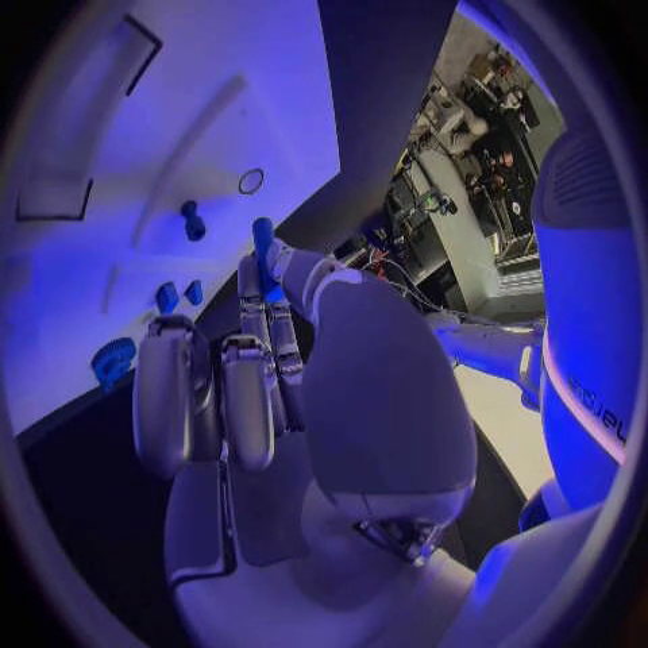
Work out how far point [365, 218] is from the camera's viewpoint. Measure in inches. 19.5 in
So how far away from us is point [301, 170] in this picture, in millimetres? 160 mm
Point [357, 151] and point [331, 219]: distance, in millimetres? 155 mm
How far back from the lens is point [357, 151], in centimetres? 18.8 cm
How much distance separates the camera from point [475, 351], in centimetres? 33.4 cm
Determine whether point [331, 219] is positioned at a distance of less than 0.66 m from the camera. yes
